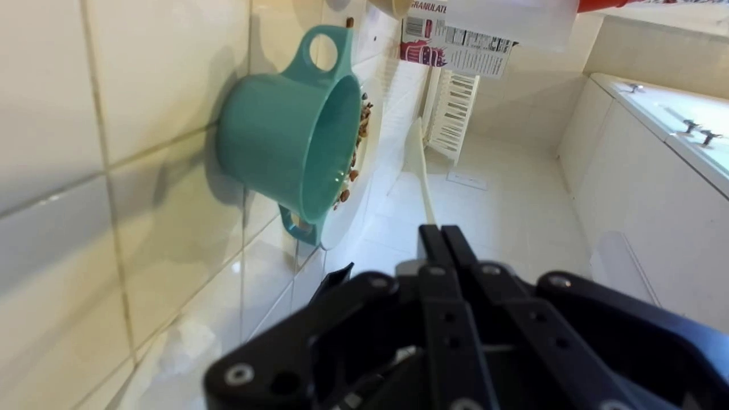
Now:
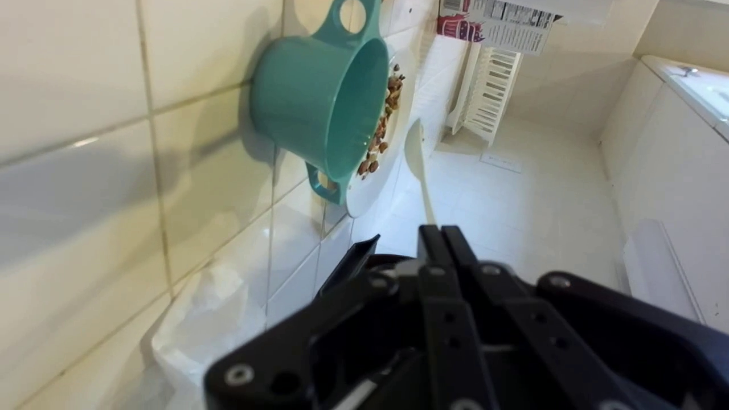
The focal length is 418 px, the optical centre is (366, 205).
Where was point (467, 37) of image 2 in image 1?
[430, 62]
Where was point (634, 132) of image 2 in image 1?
[590, 146]
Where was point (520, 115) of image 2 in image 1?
[481, 133]
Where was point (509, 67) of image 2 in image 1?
[469, 87]
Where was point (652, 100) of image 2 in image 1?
[605, 116]
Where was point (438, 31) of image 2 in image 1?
[402, 56]
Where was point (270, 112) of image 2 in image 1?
[240, 155]
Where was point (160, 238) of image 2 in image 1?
[120, 301]
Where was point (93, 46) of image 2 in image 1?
[36, 102]
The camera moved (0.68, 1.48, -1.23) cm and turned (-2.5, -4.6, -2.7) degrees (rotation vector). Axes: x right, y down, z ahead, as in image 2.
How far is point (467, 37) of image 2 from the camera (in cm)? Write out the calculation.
In image 1: (430, 62)
Lens distortion: small
Without the rotation = (430, 62) rotated by (2.5, 4.6, 2.7) degrees = (474, 43)
Parallax in x = 474 - 467 = 7 px, too small to triangulate
Depth ~ 68.0 cm
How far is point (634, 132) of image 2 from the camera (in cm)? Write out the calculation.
In image 1: (590, 146)
Lens distortion: small
Without the rotation = (590, 146) rotated by (2.5, 4.6, 2.7) degrees = (640, 136)
Parallax in x = 640 - 634 = 6 px, too small to triangulate
Depth ~ 114.2 cm
